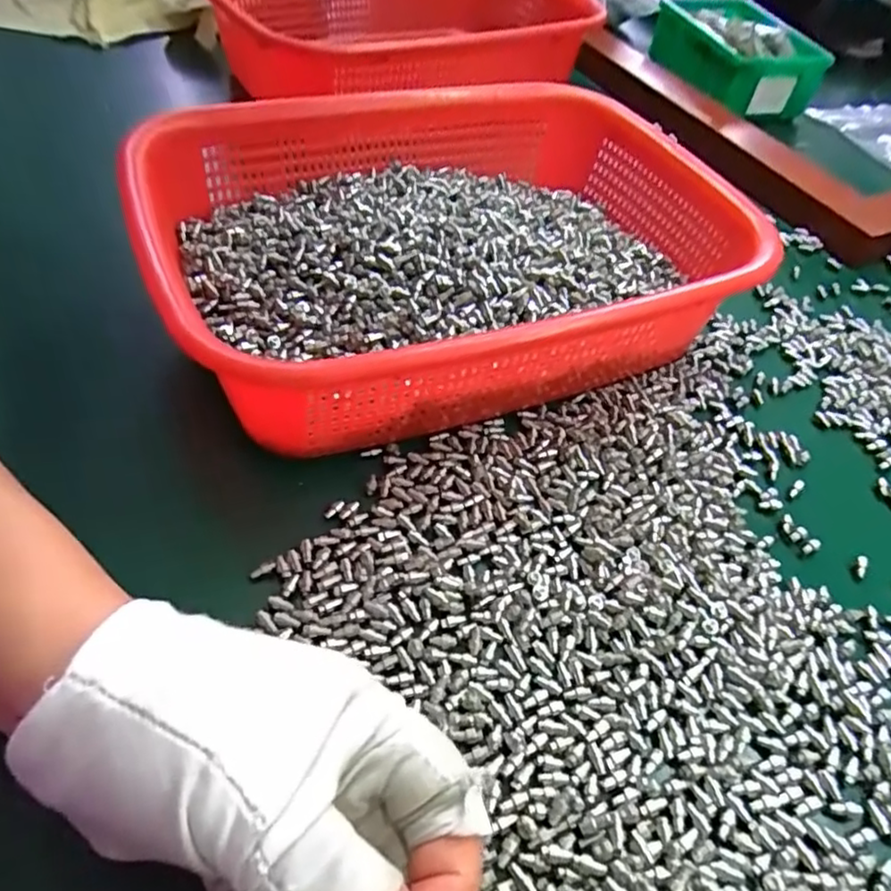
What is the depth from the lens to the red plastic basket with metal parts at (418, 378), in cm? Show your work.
Opposite edges: (151, 300), (772, 221)
Actual span parallel to the image plane ≈ 31.9 cm
Span in pixels = √((772 − 151)² + (300 − 221)²) = 626 px
Focal length ≈ 660 px
Depth = focal length × actual span / span in pixels = 660 × 31.9 / 626 = 33.6 cm
